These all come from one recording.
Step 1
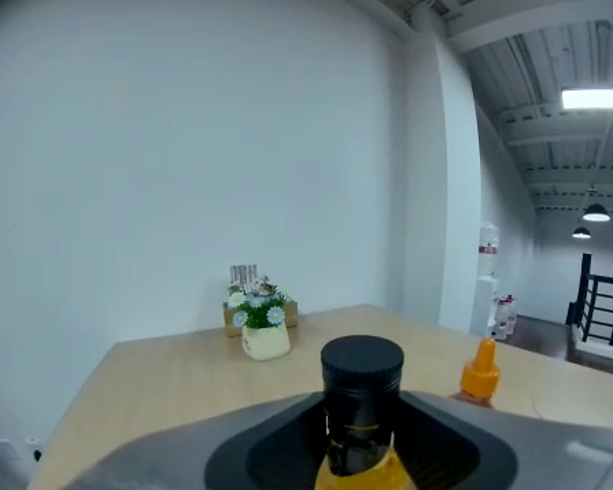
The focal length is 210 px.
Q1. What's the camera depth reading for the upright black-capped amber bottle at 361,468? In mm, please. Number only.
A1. 70

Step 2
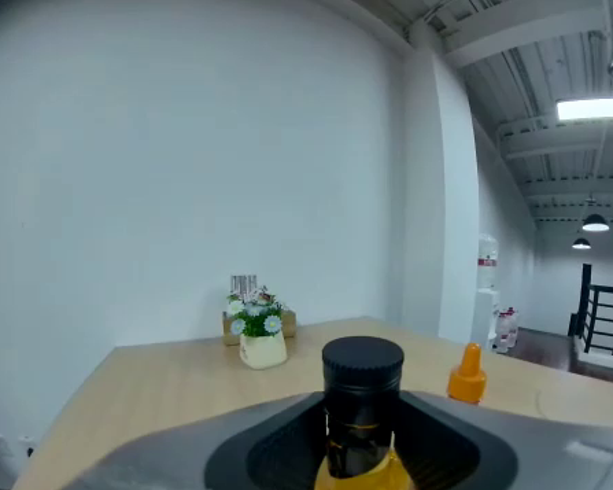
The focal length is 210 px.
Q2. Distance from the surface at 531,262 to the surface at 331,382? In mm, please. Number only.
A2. 5553

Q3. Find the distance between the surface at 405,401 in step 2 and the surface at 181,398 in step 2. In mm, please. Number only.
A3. 415

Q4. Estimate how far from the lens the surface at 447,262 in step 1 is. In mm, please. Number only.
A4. 879

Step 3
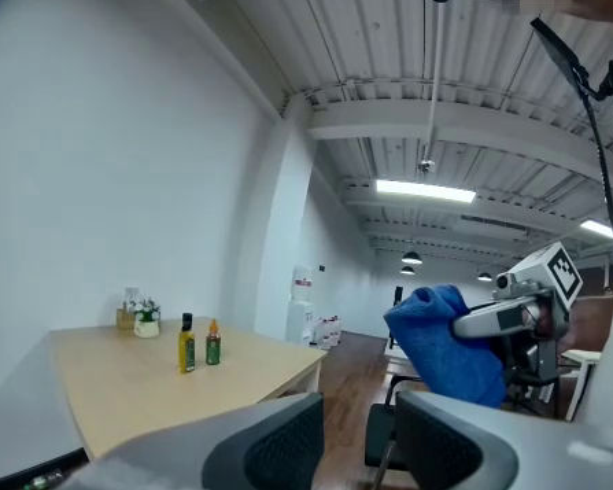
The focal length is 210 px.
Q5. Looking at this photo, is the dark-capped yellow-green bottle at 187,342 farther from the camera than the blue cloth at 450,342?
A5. yes

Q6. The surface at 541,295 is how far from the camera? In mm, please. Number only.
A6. 124

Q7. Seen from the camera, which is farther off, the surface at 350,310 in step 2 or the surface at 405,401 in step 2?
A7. surface at 350,310 in step 2

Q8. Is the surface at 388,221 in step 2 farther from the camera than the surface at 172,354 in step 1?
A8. yes

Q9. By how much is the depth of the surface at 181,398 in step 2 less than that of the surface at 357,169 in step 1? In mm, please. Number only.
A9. 618

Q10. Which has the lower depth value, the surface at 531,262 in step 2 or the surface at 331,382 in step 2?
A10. surface at 331,382 in step 2

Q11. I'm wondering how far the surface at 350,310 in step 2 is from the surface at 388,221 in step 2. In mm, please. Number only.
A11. 505

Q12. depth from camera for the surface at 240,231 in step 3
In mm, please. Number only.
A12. 1788

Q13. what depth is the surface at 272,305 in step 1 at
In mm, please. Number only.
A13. 431

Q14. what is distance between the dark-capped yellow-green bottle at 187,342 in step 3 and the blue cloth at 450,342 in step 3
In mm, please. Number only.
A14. 744

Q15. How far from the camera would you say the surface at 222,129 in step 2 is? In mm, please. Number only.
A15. 707

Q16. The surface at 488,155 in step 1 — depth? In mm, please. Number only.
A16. 1850

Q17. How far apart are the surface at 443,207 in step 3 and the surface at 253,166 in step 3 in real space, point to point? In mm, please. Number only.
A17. 2983

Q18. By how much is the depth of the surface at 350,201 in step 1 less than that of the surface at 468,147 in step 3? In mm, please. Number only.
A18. 1101

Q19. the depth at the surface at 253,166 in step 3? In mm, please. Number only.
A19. 1857

